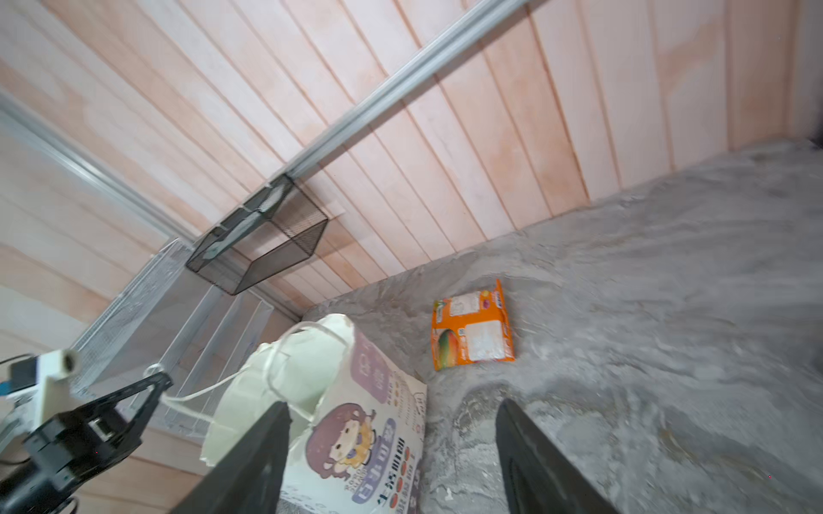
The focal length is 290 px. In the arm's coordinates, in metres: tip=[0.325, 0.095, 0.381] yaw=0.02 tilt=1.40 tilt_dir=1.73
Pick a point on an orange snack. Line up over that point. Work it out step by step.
Orange snack: at (472, 334)
Where the gripper would land: below the image
Gap right in the image ≈ -0.094 m
Gap up in the image ≈ 0.265 m
Image right, in the arm's axes = (cos(yaw), sin(yaw)) = (cos(0.02), sin(0.02)) = (1.000, 0.020)
Image up, in the arm's axes = (-sin(yaw), cos(yaw)) = (-0.020, 1.000)
Move = gap right * image right + gap up * image up = -0.094 * (1.000, 0.020) + 0.265 * (-0.020, 1.000) = (-0.099, 0.263) m
New position = tip + move = (0.325, 0.095) + (-0.099, 0.263) = (0.226, 0.358) m
Distance to move = sqrt((-0.099)^2 + 0.263^2) = 0.281 m
Lined up already (within 0.02 m)? 0.281 >= 0.02, so no
